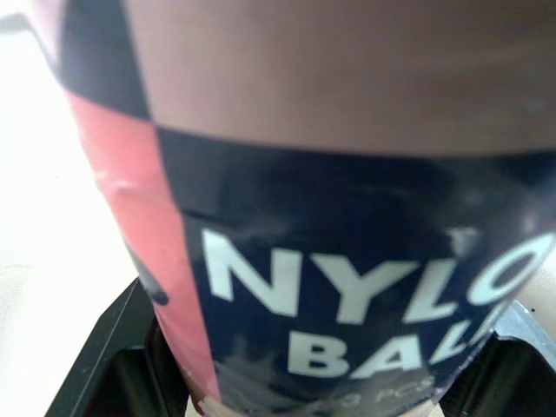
- closer one? point <312, 56> / point <469, 393>
- Point <312, 56>.
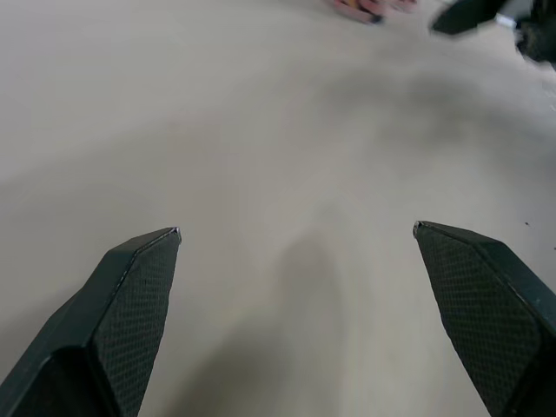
- closer one? point <107, 343> / point <400, 119>
- Point <107, 343>.
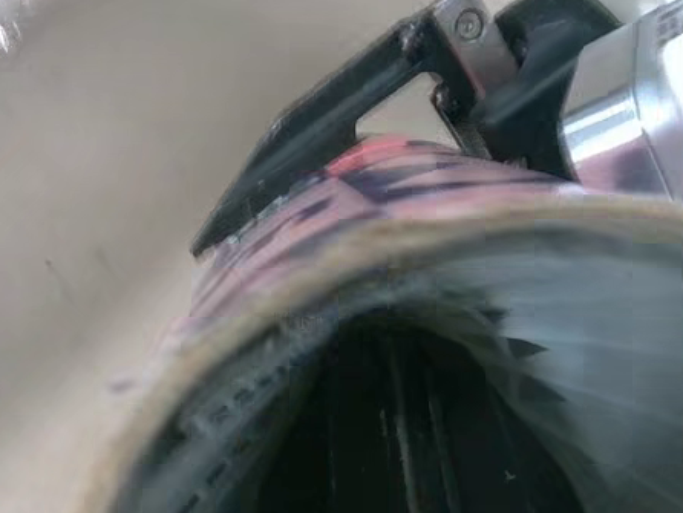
- closer one? point <506, 35> / point <75, 179>
- Point <506, 35>.
